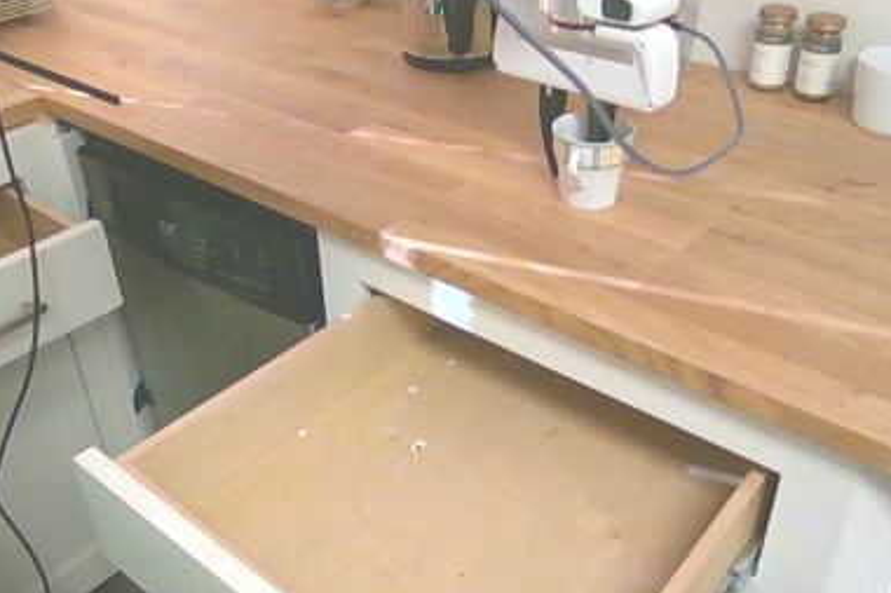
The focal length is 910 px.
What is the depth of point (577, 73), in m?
0.874
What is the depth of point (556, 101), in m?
0.918
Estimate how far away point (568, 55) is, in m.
0.874
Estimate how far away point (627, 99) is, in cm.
84.5
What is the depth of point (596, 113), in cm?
88.4
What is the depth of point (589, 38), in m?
0.853
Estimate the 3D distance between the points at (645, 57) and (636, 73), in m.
0.023
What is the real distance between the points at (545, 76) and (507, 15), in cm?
7.2
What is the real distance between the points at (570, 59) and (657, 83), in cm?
9.7
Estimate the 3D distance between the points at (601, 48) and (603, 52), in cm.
0.5
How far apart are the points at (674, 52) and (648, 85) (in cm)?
3.8
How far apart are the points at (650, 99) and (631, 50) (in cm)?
4.7
